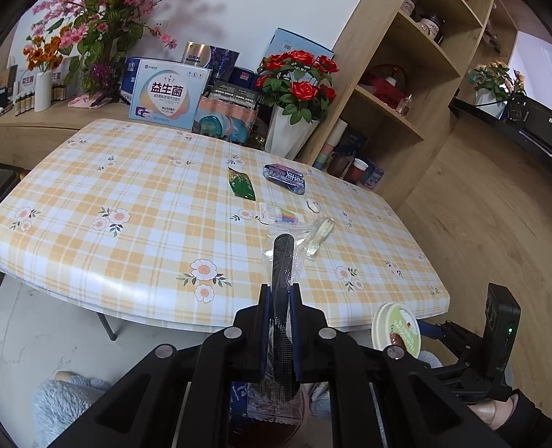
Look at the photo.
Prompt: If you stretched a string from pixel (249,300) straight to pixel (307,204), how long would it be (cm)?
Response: 33.6 centimeters

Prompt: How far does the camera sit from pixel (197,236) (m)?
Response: 0.347 meters

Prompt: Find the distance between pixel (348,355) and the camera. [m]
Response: 0.061 meters

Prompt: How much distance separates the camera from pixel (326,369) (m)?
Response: 0.062 meters

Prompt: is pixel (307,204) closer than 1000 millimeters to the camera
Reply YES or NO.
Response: YES

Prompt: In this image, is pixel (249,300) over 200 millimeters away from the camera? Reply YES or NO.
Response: YES

